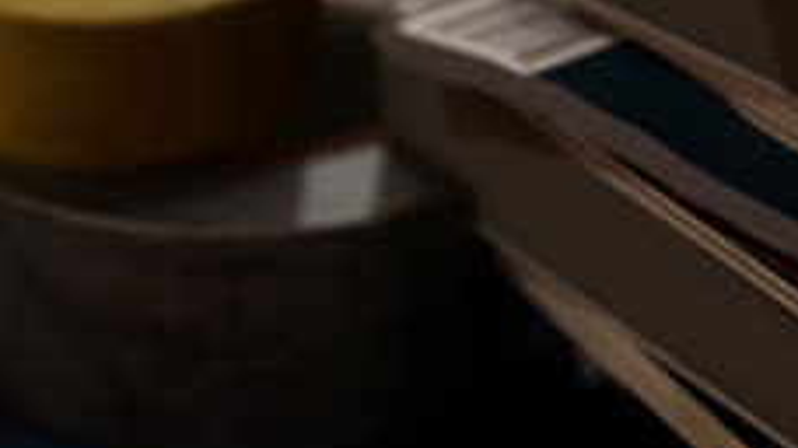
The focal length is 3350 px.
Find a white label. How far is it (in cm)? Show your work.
Pixel: (505, 29)
Endpoints: (407, 19), (607, 43)
Apparent size = √((607 − 407)² + (43 − 19)²) = 201 px
Real size ≈ 5.3 cm
Depth = focal length × real size ÷ apparent size = 3350 × 5.3 ÷ 201 = 88.3 cm
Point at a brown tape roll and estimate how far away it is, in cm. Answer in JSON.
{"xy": [204, 299], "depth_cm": 88.2}
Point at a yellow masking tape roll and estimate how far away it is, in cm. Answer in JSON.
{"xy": [106, 15], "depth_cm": 87.9}
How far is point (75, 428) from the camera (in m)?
0.917
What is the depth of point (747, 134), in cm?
80.7
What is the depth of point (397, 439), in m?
0.912
